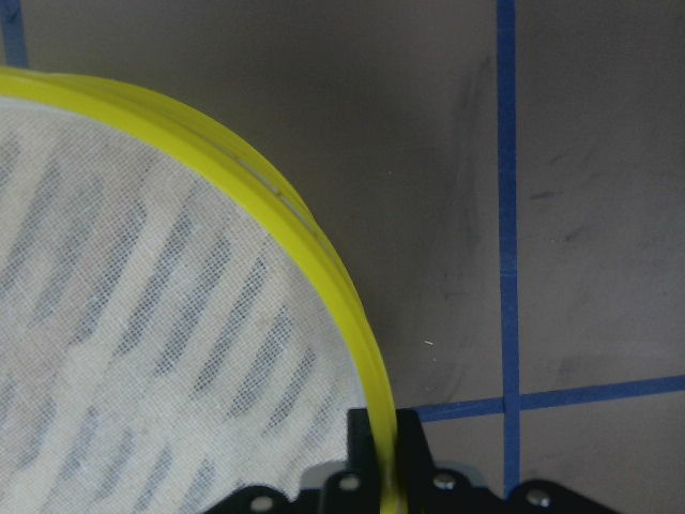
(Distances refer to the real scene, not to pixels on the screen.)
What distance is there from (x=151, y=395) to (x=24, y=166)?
0.080 metres

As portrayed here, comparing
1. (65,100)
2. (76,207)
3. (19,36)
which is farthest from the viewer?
(19,36)

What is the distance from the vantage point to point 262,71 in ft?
0.802

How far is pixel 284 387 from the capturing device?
0.527 feet

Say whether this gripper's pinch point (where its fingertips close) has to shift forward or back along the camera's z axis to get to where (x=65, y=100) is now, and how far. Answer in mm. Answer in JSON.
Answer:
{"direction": "back", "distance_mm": 55}

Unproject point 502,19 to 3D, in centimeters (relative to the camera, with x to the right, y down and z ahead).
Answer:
(7.9, -12.0, 25.3)

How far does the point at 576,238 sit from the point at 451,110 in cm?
10.0

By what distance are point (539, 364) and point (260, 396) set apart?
0.614 ft

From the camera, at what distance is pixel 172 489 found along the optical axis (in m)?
0.167

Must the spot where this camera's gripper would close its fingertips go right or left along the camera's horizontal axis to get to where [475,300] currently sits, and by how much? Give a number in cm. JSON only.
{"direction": "right", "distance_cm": 6.0}

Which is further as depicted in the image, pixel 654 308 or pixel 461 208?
pixel 654 308

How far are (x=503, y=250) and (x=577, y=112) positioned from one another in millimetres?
83

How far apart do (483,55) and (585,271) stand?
0.132 metres

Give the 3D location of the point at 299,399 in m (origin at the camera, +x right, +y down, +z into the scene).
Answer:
(-0.016, 0.047, 0.161)

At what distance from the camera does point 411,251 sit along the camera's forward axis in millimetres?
267

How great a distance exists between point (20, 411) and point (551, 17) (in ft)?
0.952

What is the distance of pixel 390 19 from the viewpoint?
24.7 centimetres

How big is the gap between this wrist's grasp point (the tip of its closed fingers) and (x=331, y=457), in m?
0.018

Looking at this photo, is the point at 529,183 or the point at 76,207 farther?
the point at 529,183

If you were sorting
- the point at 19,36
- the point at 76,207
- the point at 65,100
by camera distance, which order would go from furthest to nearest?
the point at 19,36, the point at 76,207, the point at 65,100

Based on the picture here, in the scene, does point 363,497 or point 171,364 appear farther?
point 171,364

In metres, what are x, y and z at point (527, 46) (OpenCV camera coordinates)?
(0.093, -0.108, 0.256)

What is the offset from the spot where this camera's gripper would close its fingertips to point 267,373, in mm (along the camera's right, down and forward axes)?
(-37, -21, 0)

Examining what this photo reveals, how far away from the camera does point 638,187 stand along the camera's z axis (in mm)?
275

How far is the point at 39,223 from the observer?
14.7 cm

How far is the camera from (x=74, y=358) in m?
0.158

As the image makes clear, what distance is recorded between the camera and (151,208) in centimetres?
14.7
